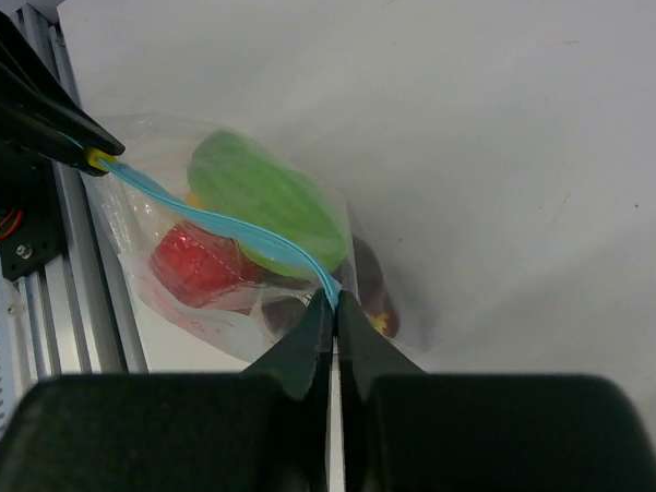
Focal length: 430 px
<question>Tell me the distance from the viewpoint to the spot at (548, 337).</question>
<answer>24.4cm</answer>
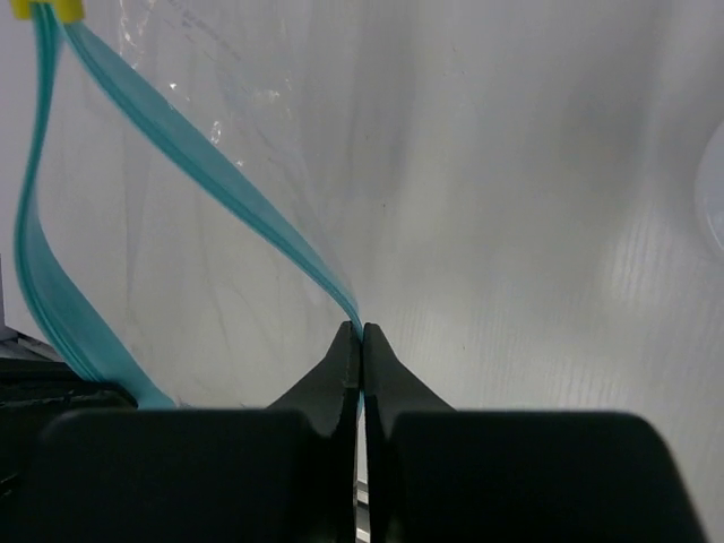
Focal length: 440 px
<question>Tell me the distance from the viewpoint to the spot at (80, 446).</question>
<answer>3.2cm</answer>
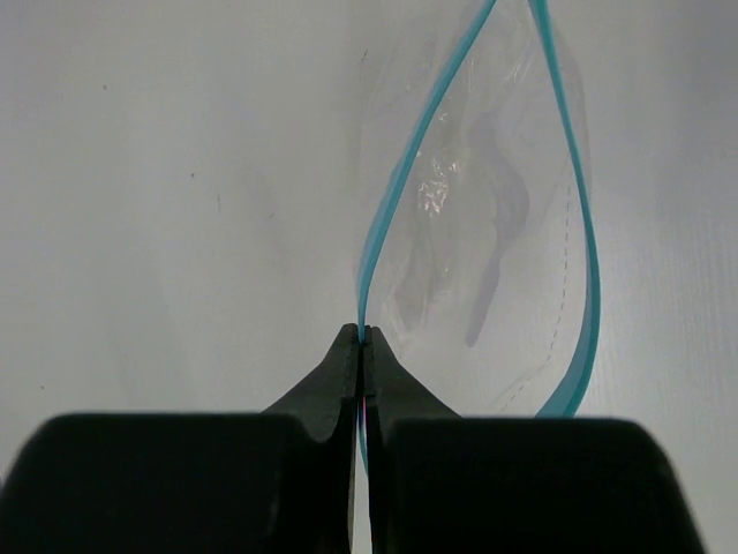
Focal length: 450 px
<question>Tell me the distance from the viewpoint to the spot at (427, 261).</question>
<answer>31.3cm</answer>
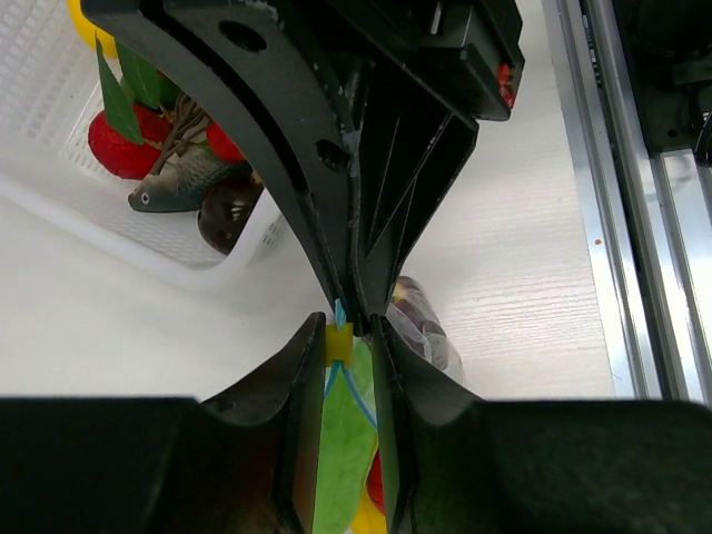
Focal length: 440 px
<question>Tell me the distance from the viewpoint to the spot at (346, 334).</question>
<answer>14.4cm</answer>
